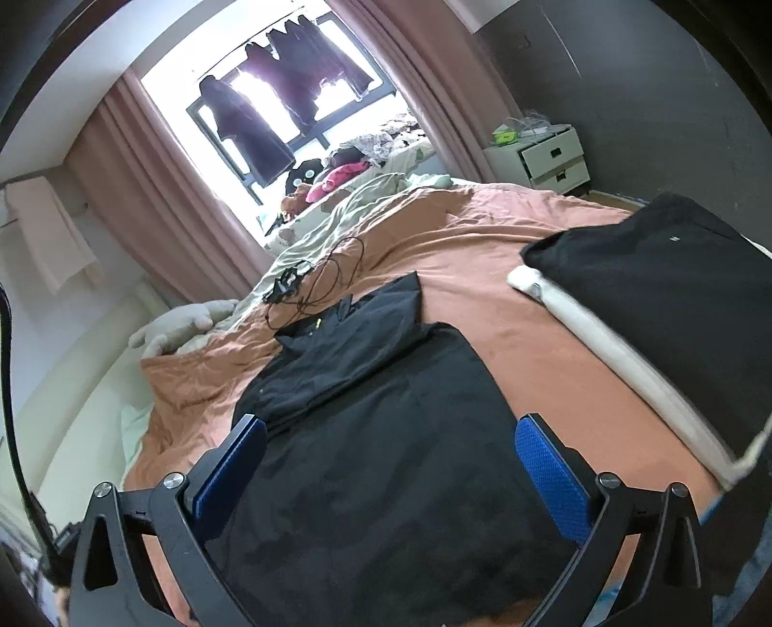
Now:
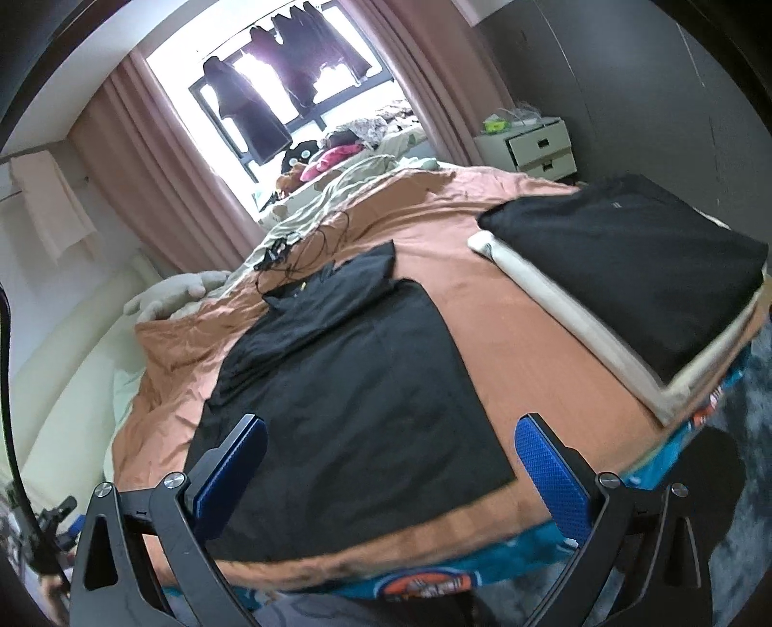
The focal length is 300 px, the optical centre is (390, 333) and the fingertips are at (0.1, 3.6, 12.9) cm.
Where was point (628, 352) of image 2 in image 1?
[701, 420]
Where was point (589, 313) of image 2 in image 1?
[660, 374]
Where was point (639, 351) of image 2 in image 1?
[711, 420]
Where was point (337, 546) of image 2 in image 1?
out of view
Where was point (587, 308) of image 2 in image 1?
[658, 369]
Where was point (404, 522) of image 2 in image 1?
[464, 617]
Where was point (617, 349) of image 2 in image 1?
[690, 417]
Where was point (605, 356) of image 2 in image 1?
[677, 425]
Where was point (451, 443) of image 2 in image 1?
[516, 535]
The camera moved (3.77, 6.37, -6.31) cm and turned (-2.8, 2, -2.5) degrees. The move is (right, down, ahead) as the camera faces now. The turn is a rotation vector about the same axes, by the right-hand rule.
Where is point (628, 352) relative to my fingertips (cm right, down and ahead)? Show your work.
In image 1: (701, 420)
Lens distortion: too large to triangulate
Depth ~ 21.3 cm
Right of the camera ~ 22.1 cm
Down from the camera ~ 1.8 cm
Offset = (right, down, depth) - fingertips = (22.1, 1.8, 21.3) - (0.1, 3.6, 12.9) = (22.0, -1.8, 8.4) cm
Between the fingers? no
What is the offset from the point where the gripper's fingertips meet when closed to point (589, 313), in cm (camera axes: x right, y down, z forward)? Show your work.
In image 1: (660, 374)
Lens distortion: too large to triangulate
Depth ~ 26.4 cm
Right of the camera ~ 20.8 cm
Down from the camera ~ -2.1 cm
Offset = (right, down, depth) - fingertips = (20.8, -2.1, 26.4) - (0.1, 3.6, 12.9) = (20.7, -5.7, 13.5) cm
Between the fingers? no
